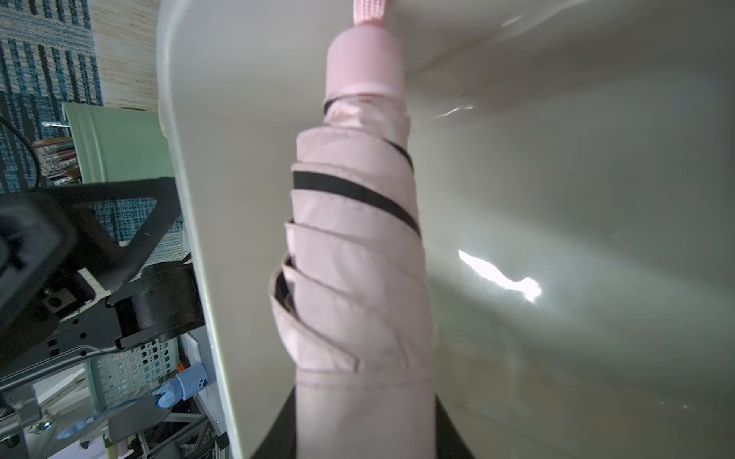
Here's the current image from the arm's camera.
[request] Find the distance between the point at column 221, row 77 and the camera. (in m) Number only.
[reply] 0.105
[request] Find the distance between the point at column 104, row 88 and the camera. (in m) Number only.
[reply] 0.450
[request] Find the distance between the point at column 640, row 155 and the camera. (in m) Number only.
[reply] 0.122
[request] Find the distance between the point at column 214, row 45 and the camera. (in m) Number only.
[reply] 0.096
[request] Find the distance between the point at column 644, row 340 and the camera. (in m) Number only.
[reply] 0.132
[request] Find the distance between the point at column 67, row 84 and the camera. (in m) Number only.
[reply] 0.420
